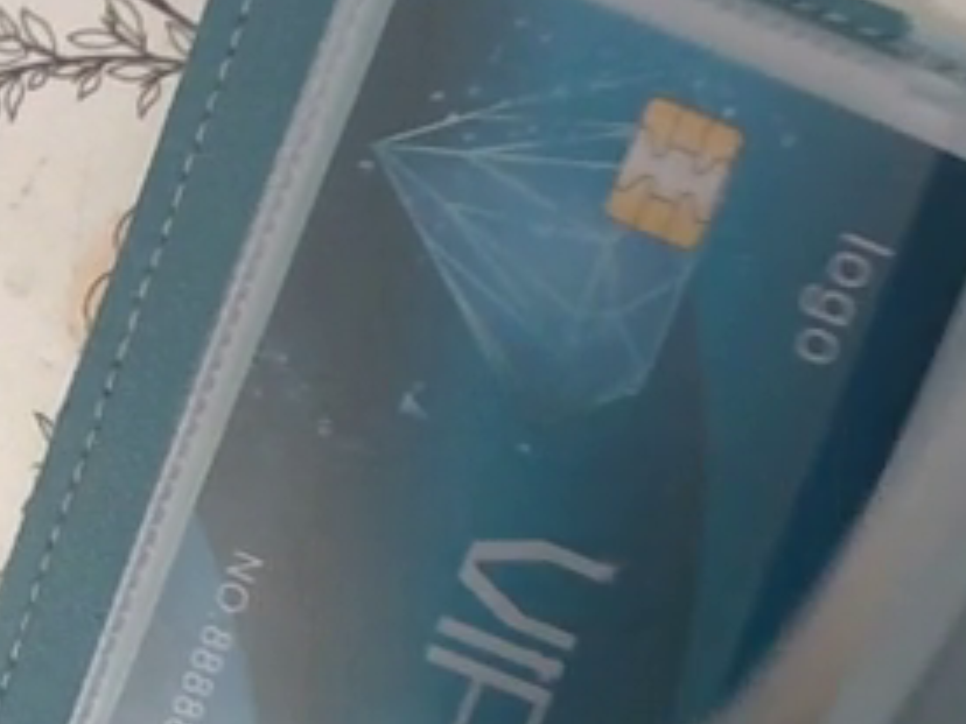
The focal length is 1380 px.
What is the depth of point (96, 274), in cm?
12.8
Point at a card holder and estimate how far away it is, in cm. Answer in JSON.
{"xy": [134, 393], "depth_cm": 12.5}
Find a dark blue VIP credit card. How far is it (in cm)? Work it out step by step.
Position in the image: (544, 351)
Opposite edges: (245, 376), (801, 597)
Size in pixels = √((801 - 245)² + (597 - 376)²) = 598 px
Actual size ≈ 5.3 cm
Distance from the camera = focal length × actual size / size in pixels = 1380 × 5.3 / 598 = 12.2 cm
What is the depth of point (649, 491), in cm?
12.1
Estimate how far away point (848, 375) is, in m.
0.12
